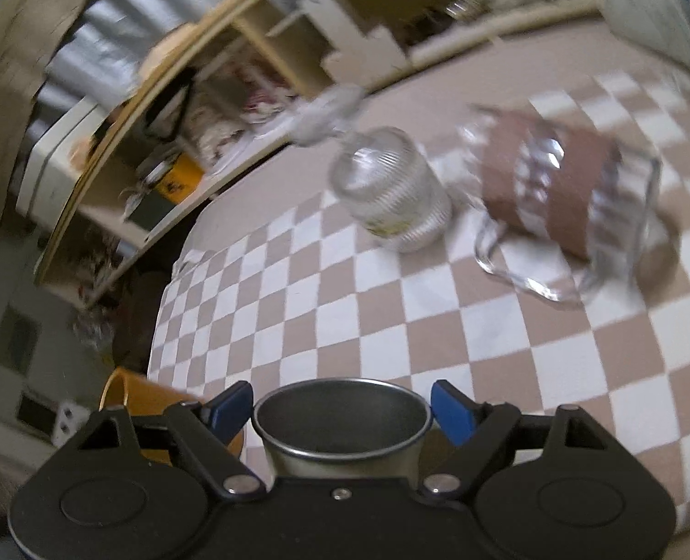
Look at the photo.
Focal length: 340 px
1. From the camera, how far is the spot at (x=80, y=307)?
Somewhere near 120.1 cm.
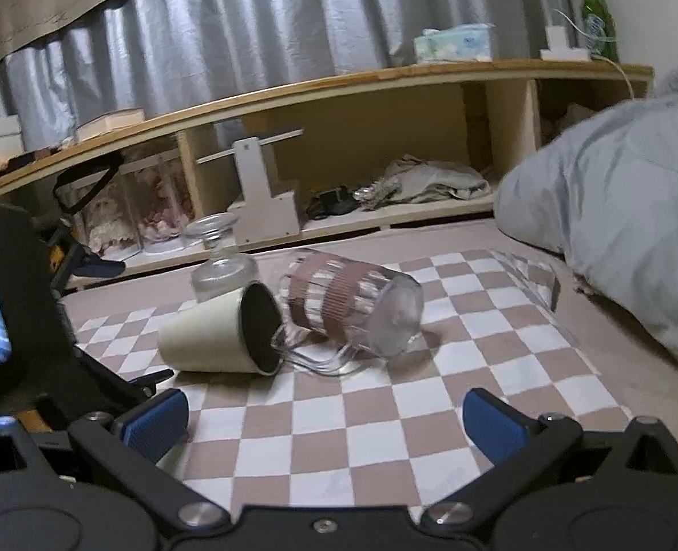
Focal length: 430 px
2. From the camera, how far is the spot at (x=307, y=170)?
Somewhere near 101.1 cm.
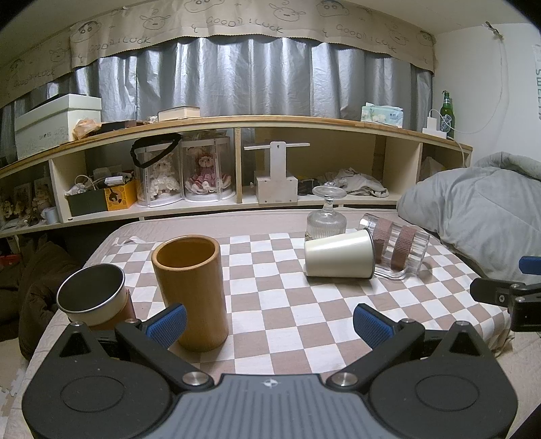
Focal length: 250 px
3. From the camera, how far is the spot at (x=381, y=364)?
Somewhere near 6.6 cm.
